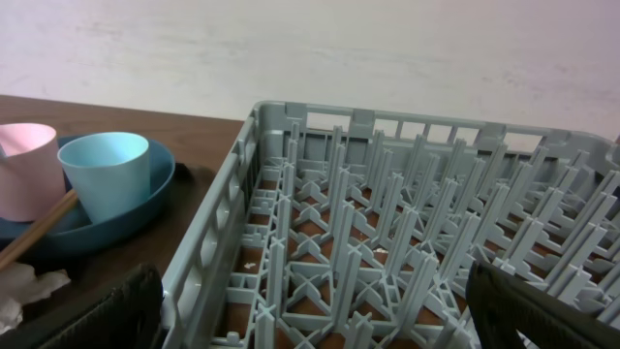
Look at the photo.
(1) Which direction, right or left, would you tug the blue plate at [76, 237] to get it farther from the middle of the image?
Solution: left
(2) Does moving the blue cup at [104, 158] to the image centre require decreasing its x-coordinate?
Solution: no
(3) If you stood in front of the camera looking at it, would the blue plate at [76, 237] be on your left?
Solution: no
